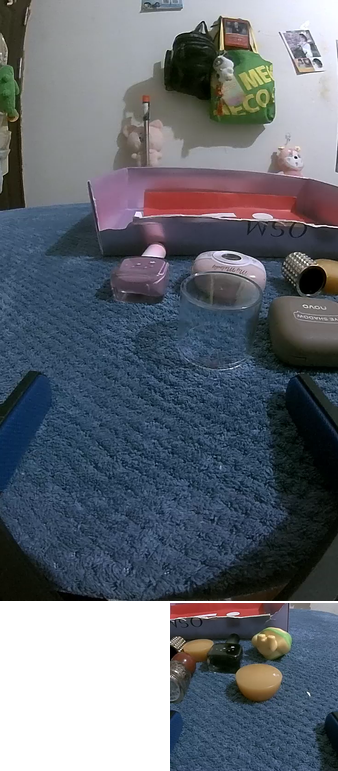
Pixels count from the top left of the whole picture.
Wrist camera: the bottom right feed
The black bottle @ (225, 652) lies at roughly 16.9 cm from the camera.
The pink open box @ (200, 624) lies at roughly 23.4 cm from the camera.
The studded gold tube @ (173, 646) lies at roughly 17.9 cm from the camera.
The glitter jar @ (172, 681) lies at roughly 12.2 cm from the camera.
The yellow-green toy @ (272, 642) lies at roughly 18.0 cm from the camera.
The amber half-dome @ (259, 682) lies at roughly 13.1 cm from the camera.
